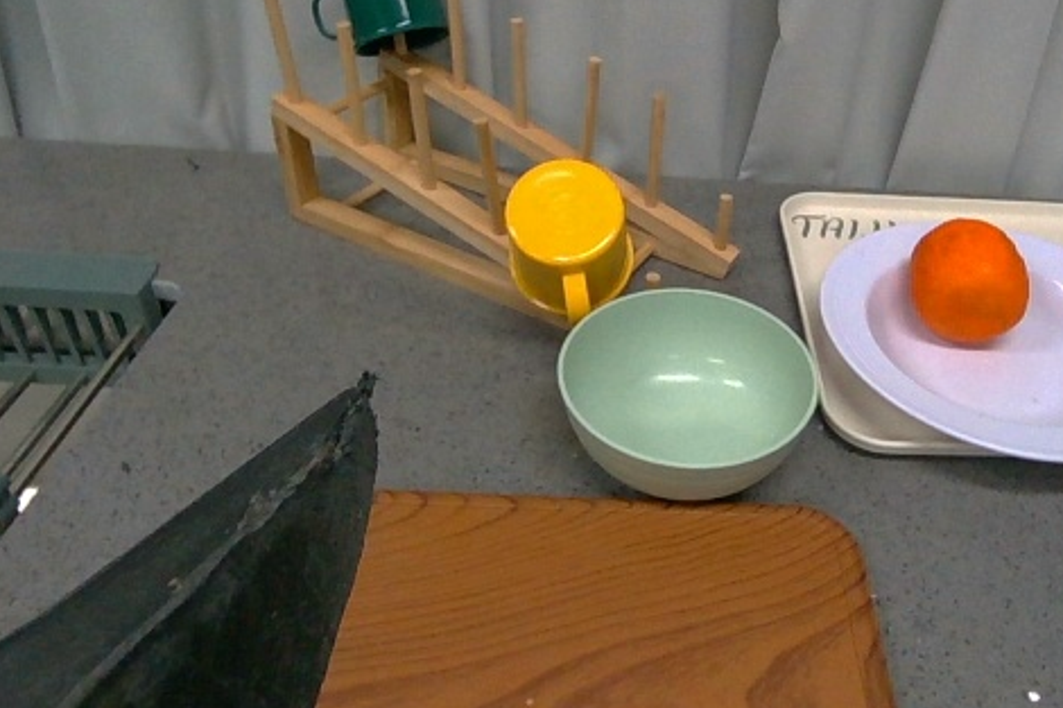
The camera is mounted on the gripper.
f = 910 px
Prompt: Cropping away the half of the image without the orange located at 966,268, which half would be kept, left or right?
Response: right

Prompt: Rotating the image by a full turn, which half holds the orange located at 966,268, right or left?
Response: right

